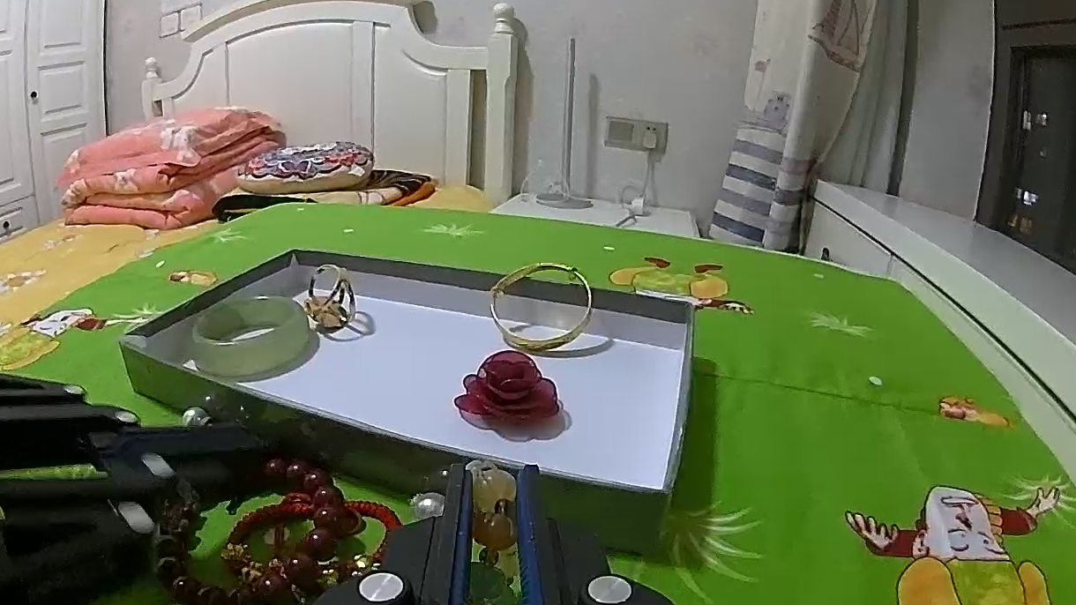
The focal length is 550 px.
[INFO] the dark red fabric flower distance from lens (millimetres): 244
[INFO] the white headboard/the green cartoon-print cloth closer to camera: green cartoon-print cloth
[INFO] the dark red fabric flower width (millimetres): 43
